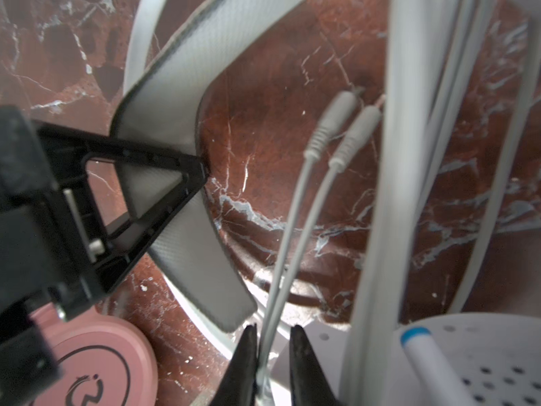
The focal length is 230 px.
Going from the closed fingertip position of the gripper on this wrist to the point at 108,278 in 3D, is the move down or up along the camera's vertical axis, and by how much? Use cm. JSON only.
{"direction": "up", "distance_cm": 2.2}

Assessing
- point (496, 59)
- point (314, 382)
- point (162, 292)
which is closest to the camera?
point (314, 382)

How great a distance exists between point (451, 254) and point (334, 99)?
0.293 feet

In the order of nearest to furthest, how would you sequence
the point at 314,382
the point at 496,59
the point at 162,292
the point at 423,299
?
1. the point at 314,382
2. the point at 496,59
3. the point at 423,299
4. the point at 162,292

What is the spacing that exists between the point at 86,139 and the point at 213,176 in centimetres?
6.8

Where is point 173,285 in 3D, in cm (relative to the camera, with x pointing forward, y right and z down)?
(12.2, -5.2, 4.1)

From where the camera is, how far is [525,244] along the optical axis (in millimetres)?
98

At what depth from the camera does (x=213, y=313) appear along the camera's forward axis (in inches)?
4.70

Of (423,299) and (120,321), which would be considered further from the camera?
(120,321)

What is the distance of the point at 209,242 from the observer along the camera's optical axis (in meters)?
0.137

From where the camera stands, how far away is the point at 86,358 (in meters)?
0.157

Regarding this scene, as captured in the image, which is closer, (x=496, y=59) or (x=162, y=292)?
(x=496, y=59)

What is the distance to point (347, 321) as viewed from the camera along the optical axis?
0.132 m

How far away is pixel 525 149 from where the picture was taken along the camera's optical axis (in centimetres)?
9.3

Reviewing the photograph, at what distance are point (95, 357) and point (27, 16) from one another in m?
0.247

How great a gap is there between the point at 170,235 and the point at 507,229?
0.160 meters

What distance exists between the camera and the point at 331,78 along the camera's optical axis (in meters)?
0.113

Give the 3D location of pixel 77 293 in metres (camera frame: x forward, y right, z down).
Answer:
(0.085, -0.072, 0.032)

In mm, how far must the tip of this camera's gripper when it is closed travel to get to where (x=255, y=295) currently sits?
58

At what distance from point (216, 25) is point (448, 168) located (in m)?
0.110

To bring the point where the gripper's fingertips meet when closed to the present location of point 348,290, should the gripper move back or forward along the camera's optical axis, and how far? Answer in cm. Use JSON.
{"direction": "forward", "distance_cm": 3.4}

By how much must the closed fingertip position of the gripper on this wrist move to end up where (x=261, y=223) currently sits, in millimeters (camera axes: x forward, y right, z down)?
(46, -5, -39)

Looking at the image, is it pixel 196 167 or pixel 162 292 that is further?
pixel 162 292

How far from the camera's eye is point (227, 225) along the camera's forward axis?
0.149 metres

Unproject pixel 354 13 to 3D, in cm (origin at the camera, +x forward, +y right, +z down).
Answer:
(10.5, 3.8, -8.1)

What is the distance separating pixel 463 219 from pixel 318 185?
67 mm

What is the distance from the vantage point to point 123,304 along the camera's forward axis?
7.87 inches
